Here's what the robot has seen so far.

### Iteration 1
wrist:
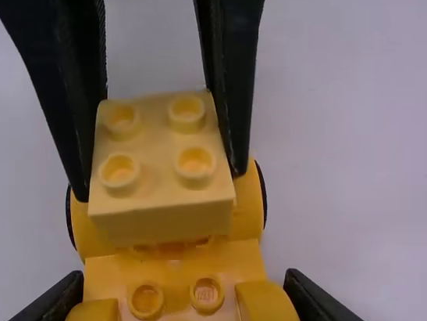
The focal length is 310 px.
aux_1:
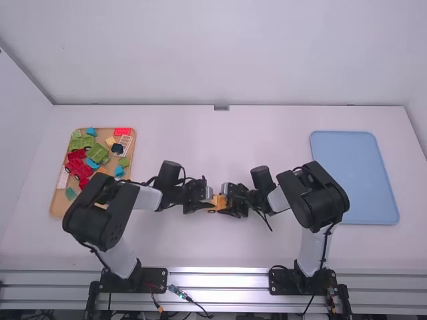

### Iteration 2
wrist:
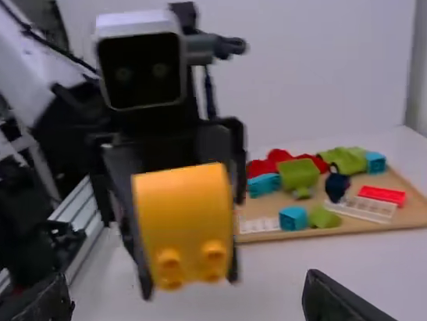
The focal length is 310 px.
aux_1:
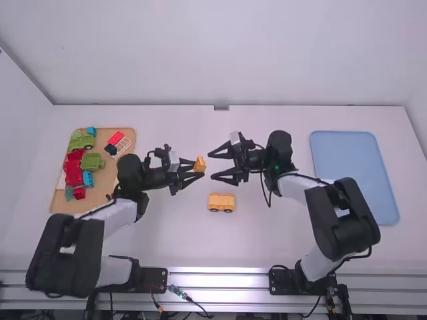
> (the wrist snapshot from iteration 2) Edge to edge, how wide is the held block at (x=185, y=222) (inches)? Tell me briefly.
Approximately 1.3 in.
